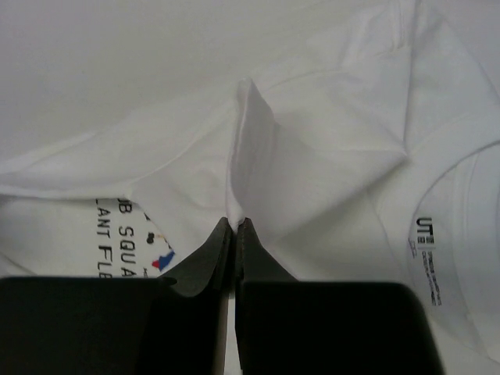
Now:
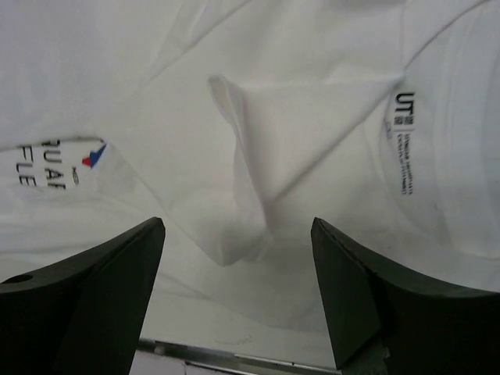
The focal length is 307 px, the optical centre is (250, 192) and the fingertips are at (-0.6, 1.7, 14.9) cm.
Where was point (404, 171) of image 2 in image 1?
[431, 284]
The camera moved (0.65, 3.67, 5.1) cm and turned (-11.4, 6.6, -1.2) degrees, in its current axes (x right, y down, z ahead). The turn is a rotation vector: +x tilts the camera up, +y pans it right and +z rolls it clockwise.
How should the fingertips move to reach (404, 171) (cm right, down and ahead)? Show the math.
In image 1: (431, 284)
Lens distortion: small
Without the rotation = (431, 284) rotated by (11.4, -6.6, 1.2) degrees = (379, 220)
Disparity in y = 220 − 171 = 49 px
Pixels from centre = 220 − 192 = 28 px
Depth = (focal length × move down − pixels from centre × move ahead) ÷ disparity = (307 × 3.67 − 28 × 5.1) ÷ 49 = (1126.69 − 142.8) ÷ 49 = 983.89 ÷ 49 = 20.1 cm
Right of the camera = (x − centre x) × depth ÷ focal length = (404 − 250) × 20.1 ÷ 307 = 10.1 cm
Down from the camera = (y − centre y) × depth ÷ focal length = (171 − 192) × 20.1 ÷ 307 = -1.4 cm
Offset = (right, down, depth) − fingertips = (10.1, -1.4, 20.1) − (-0.6, 1.7, 14.9) = (10.7, -3.1, 5.2) cm
Between the fingers? no
